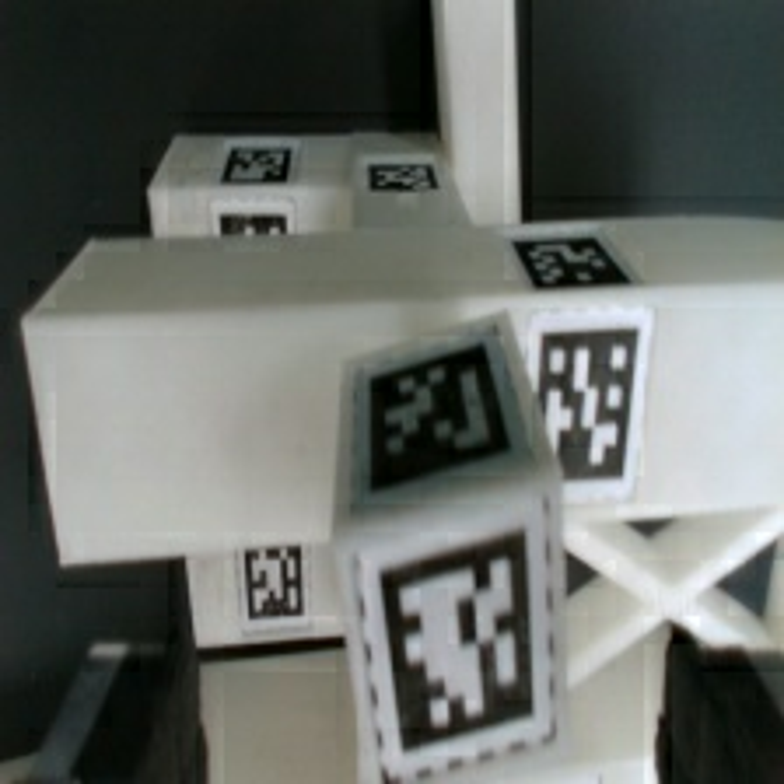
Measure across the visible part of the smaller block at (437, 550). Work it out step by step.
Real size ≈ 3.1 cm
Edges: (337, 555), (558, 545)
Apparent size = √((558 - 337)² + (555 - 545)²) = 221 px
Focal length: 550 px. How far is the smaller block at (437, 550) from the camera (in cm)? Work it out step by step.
Distance from the camera = focal length × real size / apparent size = 550 × 3.1 / 221 = 7.7 cm
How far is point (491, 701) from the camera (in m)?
0.084
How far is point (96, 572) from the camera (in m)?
0.235
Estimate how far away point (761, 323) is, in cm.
11.8
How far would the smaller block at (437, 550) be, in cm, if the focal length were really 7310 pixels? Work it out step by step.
Distance from the camera = focal length × real size / apparent size = 7310 × 3.1 / 221 = 102.5 cm
